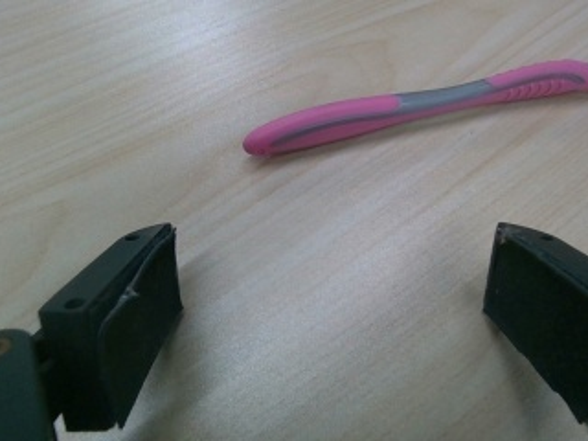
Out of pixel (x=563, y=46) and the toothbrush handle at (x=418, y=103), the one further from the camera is pixel (x=563, y=46).
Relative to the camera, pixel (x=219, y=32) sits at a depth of 15.8 cm.
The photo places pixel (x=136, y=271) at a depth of 7.5 cm.
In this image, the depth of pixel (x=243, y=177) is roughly 12.6 cm.
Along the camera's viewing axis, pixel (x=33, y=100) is 14.0 cm out.
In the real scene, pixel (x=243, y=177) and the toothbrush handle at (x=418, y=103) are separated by 6.1 cm, point to point.
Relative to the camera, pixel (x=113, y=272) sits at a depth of 6.9 cm.
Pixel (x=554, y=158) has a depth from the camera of 12.9 cm.
